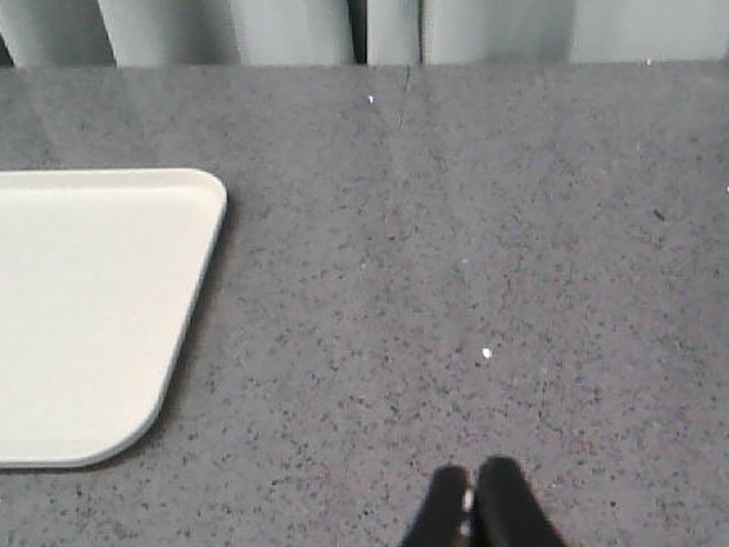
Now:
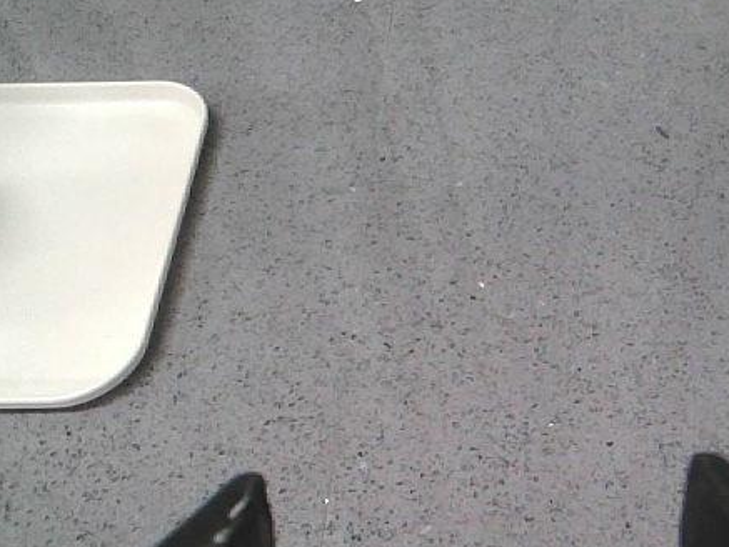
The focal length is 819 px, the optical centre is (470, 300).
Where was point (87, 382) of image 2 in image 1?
[100, 444]
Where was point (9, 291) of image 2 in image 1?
[29, 358]
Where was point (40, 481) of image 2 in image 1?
[49, 538]
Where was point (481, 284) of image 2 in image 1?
[485, 352]
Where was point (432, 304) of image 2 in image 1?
[438, 370]
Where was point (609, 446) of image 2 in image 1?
[612, 505]
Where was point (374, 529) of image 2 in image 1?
out of view
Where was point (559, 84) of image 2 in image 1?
[560, 171]
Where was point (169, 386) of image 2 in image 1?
[179, 447]
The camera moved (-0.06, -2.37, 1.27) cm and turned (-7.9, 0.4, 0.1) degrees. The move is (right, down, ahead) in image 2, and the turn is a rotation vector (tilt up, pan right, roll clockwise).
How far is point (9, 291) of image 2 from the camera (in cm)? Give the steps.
Same point in image 1: (29, 358)
Lens distortion: small
Without the rotation = (29, 358) rotated by (7.9, -0.4, -0.1) degrees = (22, 246)
Disparity in y = 246 - 291 = -45 px
Pixels from centre = 246 - 300 = -54 px
Depth = (focal length * move down - pixels from centre * move ahead) / disparity = (819 * (-2.37) - (-54) * 1.27) / (-45) = (-1941.03 - (-68.58)) / (-45) = -1872.45 / (-45) = 41.6 cm
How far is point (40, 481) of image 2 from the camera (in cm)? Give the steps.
Same point in image 1: (49, 538)
Lens distortion: small
Without the rotation = (49, 538) rotated by (7.9, -0.4, -0.1) degrees = (55, 421)
Disparity in y = 421 - 481 = -60 px
Pixels from centre = 421 - 300 = 121 px
Depth = (focal length * move down - pixels from centre * move ahead) / disparity = (819 * (-2.37) - 121 * 1.27) / (-60) = (-1941.03 - 153.67) / (-60) = -2094.7 / (-60) = 34.9 cm
